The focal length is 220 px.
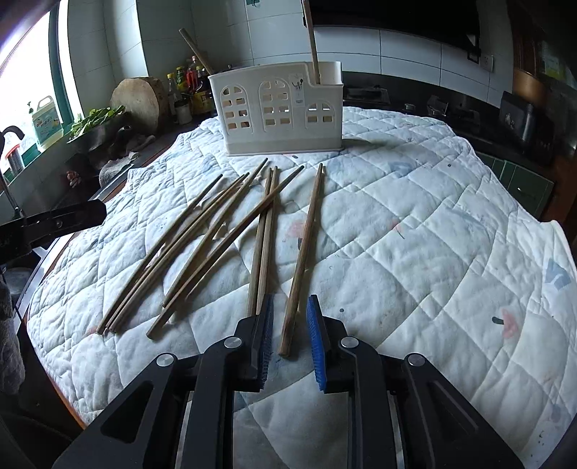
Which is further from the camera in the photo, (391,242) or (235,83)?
(235,83)

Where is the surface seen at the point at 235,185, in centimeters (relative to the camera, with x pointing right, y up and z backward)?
(-6.2, 7.3, -25.6)

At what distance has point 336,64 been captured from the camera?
0.813ft

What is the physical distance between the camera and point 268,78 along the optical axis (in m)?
0.237

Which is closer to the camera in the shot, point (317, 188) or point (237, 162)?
point (317, 188)

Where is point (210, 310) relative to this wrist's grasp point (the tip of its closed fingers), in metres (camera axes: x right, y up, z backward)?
(-0.057, -0.011, -0.022)

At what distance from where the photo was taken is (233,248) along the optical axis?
19.1 cm

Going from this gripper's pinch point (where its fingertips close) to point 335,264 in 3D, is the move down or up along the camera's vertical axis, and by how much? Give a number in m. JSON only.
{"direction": "up", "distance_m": 0.022}

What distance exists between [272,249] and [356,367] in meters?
0.131

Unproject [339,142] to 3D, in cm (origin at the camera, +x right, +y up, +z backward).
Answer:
(7.9, 15.8, -30.8)

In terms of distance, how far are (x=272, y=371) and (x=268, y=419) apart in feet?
0.101

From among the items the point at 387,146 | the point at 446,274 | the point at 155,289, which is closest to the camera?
the point at 446,274

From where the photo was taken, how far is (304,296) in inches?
5.98

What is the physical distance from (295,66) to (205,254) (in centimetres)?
25.8

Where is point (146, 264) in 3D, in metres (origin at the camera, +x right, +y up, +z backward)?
(-0.138, -0.019, -0.187)

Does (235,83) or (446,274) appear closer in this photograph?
(446,274)

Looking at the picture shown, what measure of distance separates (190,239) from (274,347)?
5.39 inches

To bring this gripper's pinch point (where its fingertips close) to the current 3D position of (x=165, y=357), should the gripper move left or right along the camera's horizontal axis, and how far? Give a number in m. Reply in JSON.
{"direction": "left", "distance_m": 0.046}

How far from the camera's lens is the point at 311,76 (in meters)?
0.231

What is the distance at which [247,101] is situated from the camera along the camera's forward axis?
26.5 centimetres

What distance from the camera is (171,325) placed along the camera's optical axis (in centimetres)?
14.4

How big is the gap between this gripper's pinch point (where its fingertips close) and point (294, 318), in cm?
1.5

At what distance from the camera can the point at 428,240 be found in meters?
0.174

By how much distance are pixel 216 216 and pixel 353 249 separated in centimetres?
14.3

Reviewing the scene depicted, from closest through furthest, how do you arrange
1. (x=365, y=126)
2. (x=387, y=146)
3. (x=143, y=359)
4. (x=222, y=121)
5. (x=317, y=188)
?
(x=143, y=359)
(x=317, y=188)
(x=222, y=121)
(x=387, y=146)
(x=365, y=126)

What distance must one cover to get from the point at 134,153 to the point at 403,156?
732 millimetres

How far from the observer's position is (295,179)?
262 millimetres
